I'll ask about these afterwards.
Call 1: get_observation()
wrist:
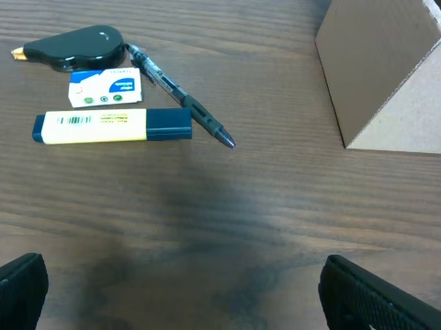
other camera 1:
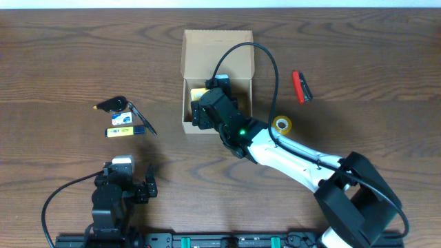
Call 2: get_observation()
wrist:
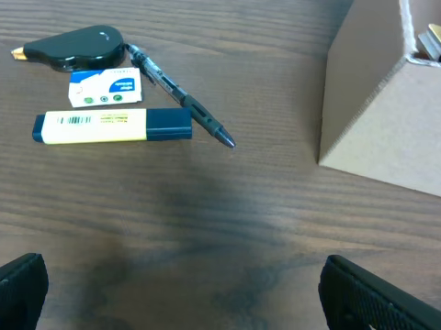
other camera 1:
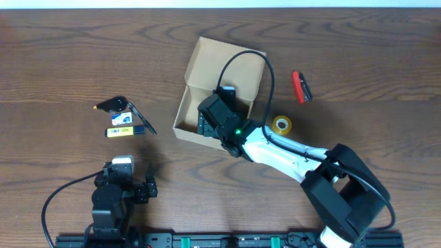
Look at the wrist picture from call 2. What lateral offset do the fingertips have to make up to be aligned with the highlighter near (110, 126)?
Left 5.1cm
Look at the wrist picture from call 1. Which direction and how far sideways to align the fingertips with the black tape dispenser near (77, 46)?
Left 8.9cm
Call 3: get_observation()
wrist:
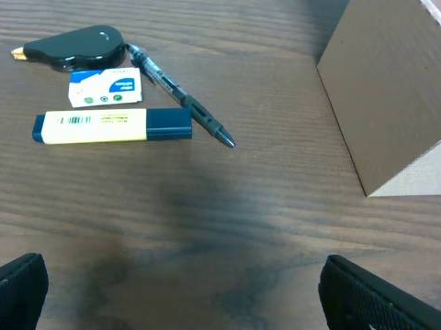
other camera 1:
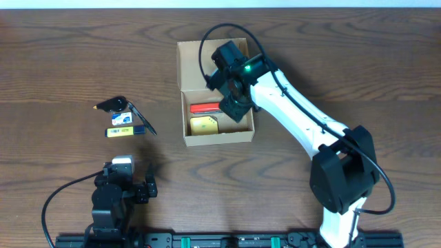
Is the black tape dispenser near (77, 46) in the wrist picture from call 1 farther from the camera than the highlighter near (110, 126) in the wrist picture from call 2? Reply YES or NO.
YES
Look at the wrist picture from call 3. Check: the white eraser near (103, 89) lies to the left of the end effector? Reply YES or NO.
YES
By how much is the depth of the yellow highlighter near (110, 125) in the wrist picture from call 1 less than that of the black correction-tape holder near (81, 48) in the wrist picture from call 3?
3.9cm
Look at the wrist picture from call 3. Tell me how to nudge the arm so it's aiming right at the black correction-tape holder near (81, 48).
Left 8.6cm and up 5.1cm
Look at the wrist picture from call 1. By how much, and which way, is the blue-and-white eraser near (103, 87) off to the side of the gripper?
Left 6.1cm
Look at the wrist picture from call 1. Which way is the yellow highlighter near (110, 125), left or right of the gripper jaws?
Left
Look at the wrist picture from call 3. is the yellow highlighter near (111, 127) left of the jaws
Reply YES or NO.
YES
